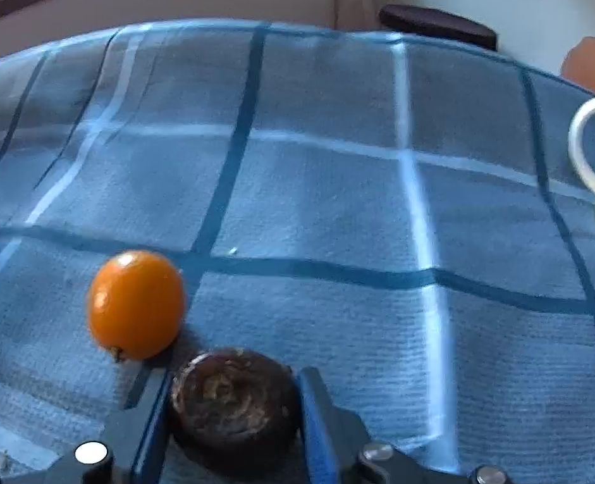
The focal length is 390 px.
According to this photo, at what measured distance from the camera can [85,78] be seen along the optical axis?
0.268m

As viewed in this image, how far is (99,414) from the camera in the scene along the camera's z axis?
114 mm

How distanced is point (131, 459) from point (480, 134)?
0.871 feet

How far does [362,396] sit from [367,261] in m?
0.063

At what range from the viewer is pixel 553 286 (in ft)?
0.547

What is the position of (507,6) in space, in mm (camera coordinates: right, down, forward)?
(1243, -1340, 1653)

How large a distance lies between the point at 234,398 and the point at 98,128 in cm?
23.0

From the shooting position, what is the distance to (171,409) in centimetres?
9.5

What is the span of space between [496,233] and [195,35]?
0.826 ft

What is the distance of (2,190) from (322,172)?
0.218 metres

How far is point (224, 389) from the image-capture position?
0.098 meters

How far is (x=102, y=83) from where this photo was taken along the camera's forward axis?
0.871 ft

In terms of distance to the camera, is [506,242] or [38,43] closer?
[506,242]

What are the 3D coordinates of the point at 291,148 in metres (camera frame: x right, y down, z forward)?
(-0.002, -0.057, 0.231)

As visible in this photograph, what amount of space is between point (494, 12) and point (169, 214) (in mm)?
2375

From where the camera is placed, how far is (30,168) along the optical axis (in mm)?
228

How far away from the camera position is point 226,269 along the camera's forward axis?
166mm

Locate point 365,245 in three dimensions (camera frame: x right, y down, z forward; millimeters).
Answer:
(31, 1, 176)

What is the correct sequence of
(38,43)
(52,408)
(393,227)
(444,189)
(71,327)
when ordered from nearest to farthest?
1. (52,408)
2. (71,327)
3. (393,227)
4. (444,189)
5. (38,43)

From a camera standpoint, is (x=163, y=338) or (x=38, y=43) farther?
(x=38, y=43)

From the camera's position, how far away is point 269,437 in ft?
0.305

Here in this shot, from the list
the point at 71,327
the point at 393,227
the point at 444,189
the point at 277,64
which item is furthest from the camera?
the point at 277,64

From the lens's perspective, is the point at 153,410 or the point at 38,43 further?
the point at 38,43
